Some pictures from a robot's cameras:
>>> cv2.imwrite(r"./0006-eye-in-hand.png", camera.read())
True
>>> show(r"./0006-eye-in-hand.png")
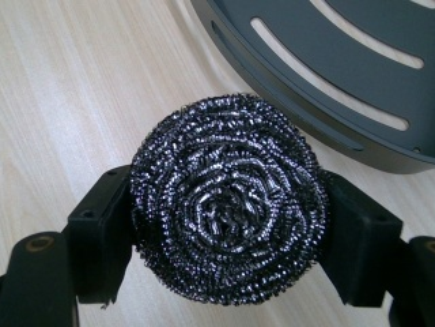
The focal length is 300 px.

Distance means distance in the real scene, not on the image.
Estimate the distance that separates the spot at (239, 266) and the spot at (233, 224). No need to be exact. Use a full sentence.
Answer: The segment joining the spot at (239, 266) and the spot at (233, 224) has a length of 1 cm.
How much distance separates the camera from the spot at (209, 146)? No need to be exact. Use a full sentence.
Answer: The distance from the camera to the spot at (209, 146) is 7 cm.
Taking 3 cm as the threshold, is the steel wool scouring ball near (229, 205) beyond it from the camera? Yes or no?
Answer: Yes.
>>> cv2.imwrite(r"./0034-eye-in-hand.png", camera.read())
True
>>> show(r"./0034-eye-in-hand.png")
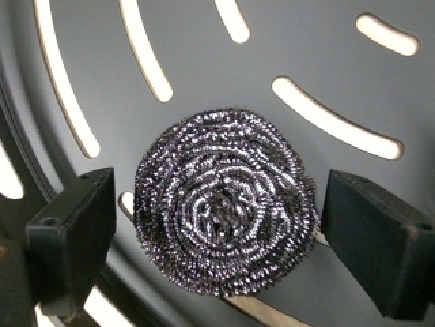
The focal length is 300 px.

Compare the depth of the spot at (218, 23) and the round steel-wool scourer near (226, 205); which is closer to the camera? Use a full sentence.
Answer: Checking the spot at (218, 23) against the round steel-wool scourer near (226, 205), the one with less depth is the round steel-wool scourer near (226, 205).
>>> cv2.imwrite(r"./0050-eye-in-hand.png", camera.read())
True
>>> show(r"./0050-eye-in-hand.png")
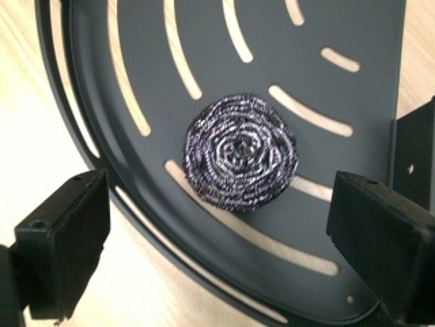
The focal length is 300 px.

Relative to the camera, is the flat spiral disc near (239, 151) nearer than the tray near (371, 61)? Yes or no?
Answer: Yes.
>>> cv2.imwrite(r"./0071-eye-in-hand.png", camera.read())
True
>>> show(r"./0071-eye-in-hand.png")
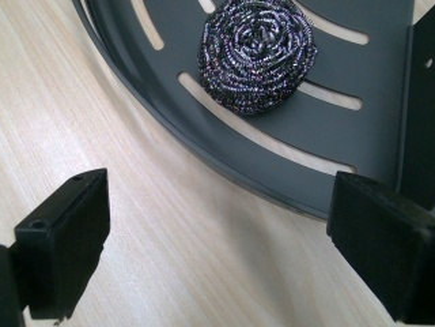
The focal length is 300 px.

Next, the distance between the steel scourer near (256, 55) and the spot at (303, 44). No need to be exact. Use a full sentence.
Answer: As the crow flies, the steel scourer near (256, 55) to the spot at (303, 44) is 2 cm.
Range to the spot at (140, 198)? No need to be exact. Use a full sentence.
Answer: From the lens, the spot at (140, 198) is about 18 cm away.
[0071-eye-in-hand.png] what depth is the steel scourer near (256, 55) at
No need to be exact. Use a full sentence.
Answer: Measured from the camera, the steel scourer near (256, 55) is 14 cm away.
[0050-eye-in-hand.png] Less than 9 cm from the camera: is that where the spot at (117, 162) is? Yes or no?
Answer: No.
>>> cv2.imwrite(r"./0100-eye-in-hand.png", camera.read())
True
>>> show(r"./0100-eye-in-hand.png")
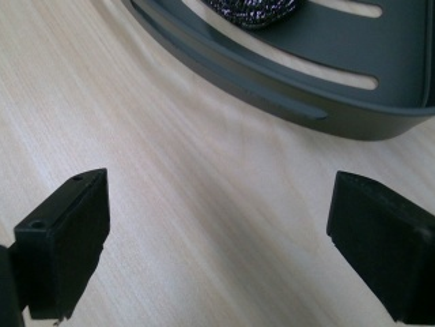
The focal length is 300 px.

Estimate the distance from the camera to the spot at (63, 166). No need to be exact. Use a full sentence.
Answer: The spot at (63, 166) has a depth from the camera of 16 cm.
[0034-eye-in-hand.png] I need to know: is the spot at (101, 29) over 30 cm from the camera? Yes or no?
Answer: No.
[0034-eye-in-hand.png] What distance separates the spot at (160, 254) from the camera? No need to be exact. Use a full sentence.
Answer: Along the camera's viewing axis, the spot at (160, 254) is 9 cm out.
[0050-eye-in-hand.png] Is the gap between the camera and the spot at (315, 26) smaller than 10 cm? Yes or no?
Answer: No.
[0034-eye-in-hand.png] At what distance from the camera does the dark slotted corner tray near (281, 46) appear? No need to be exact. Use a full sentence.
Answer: The distance from the camera to the dark slotted corner tray near (281, 46) is 12 cm.
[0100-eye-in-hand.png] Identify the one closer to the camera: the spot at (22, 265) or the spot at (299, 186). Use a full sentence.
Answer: Of the spot at (22, 265) and the spot at (299, 186), the camera is closer to the spot at (22, 265).
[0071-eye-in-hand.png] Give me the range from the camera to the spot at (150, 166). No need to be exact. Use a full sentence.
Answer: The distance between the lens and the spot at (150, 166) is 18 cm.
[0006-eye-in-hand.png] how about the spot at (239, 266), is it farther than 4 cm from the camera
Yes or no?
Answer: Yes.
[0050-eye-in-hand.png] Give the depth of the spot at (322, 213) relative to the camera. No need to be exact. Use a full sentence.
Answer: The z-distance from the camera to the spot at (322, 213) is 18 cm.
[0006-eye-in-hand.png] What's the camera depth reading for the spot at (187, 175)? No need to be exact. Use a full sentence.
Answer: Relative to the camera, the spot at (187, 175) sits at a depth of 6 cm.
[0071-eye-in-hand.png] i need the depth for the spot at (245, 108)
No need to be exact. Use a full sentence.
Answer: The spot at (245, 108) sits 16 cm from the camera.
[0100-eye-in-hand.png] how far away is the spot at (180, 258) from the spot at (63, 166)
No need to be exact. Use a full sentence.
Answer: The segment joining the spot at (63, 166) and the spot at (180, 258) has a length of 8 cm.
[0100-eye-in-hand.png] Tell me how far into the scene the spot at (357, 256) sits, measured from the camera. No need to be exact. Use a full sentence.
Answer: From the lens, the spot at (357, 256) is about 8 cm away.
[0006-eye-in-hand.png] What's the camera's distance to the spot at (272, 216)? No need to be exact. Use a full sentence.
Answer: The distance between the lens and the spot at (272, 216) is 6 cm.
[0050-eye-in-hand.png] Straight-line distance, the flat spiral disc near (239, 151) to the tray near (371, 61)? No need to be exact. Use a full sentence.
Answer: The tray near (371, 61) lies at a distance from the flat spiral disc near (239, 151) of about 11 cm.
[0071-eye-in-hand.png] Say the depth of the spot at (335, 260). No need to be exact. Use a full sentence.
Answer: The camera depth at the spot at (335, 260) is 17 cm.
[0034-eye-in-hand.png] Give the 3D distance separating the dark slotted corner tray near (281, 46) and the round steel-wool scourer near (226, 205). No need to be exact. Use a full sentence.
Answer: The distance from the dark slotted corner tray near (281, 46) to the round steel-wool scourer near (226, 205) is 8 cm.
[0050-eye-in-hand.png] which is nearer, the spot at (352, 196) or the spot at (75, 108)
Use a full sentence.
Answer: For the spot at (352, 196) versus the spot at (75, 108), closer to the camera is the spot at (352, 196).
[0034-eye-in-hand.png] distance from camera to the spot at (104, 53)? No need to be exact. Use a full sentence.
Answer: The depth of the spot at (104, 53) is 13 cm.
